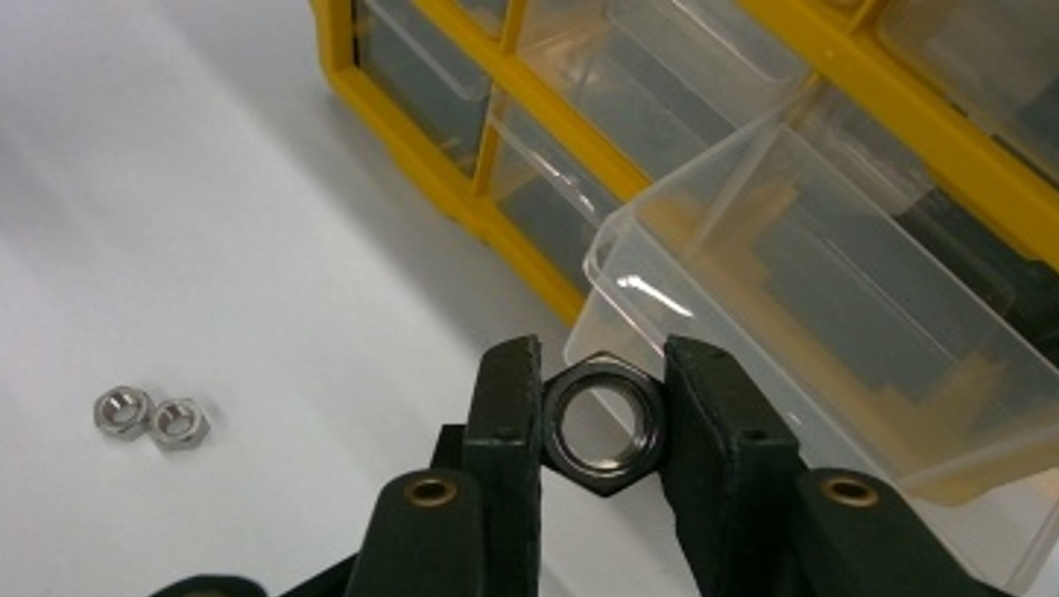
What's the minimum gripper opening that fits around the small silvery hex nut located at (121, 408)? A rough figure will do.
2 cm
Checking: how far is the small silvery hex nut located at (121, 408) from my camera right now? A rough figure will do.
29 cm
